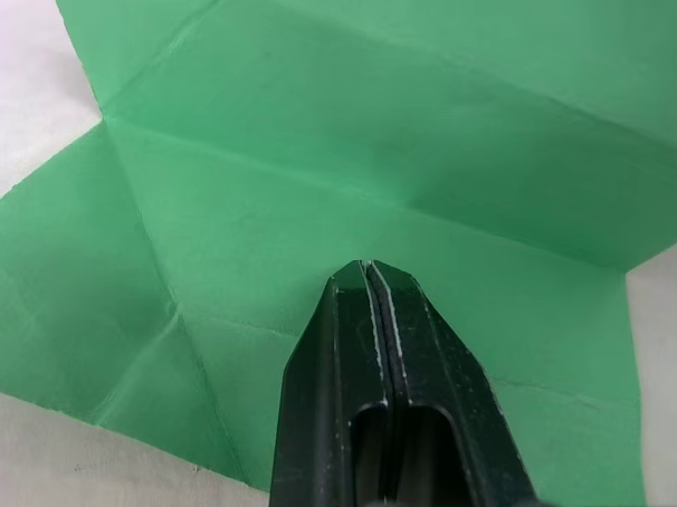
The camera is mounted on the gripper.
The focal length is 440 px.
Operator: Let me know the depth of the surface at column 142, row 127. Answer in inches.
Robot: 4.5 inches
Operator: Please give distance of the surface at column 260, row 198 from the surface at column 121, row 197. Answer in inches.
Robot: 1.3 inches
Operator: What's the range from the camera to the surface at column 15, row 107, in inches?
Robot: 4.7 inches
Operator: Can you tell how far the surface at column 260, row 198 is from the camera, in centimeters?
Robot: 10.9 centimeters
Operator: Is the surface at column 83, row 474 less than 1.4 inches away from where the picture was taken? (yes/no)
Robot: No
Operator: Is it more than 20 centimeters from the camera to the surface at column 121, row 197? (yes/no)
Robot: No
